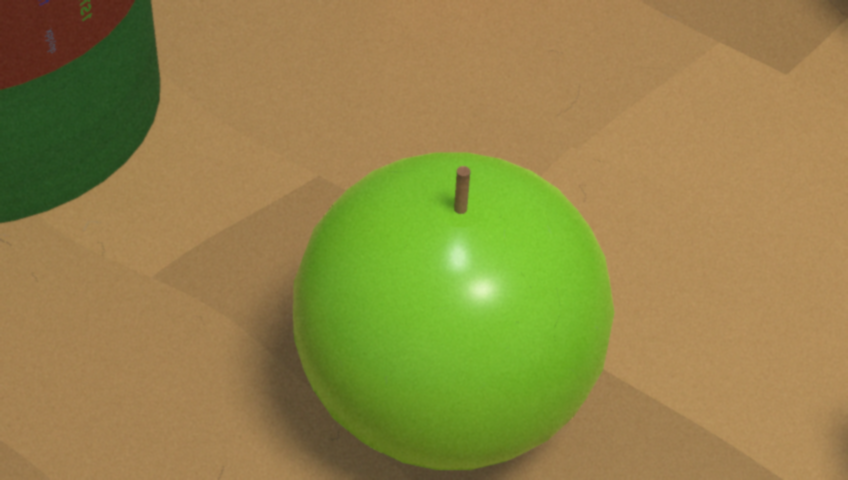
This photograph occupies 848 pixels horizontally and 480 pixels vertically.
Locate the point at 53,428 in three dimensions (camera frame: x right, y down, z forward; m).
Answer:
(-0.076, 0.039, 0.329)

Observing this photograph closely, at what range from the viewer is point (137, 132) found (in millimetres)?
381

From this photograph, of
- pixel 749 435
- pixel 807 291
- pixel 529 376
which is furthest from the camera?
pixel 807 291

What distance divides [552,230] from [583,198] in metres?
0.083

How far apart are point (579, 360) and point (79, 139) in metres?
0.133

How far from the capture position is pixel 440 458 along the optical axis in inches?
11.84

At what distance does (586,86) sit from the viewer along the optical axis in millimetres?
404

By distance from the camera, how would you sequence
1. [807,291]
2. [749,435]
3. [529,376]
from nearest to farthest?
1. [529,376]
2. [749,435]
3. [807,291]

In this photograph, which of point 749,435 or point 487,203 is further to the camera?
point 749,435

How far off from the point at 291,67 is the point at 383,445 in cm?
13.4

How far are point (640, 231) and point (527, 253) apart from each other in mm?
87

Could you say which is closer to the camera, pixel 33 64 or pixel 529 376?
pixel 529 376

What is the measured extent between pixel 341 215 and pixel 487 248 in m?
0.031

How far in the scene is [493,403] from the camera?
0.951ft

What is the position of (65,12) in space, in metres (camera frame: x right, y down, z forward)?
(-0.075, -0.048, 0.335)

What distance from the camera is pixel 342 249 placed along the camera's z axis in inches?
11.67

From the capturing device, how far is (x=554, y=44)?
1.361 ft

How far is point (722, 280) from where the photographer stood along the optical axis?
363 millimetres

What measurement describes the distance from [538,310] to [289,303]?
3.23 inches

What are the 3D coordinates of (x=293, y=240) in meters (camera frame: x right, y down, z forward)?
(-0.030, 0.000, 0.366)

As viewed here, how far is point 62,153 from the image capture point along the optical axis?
14.17 inches

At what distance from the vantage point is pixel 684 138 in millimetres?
393
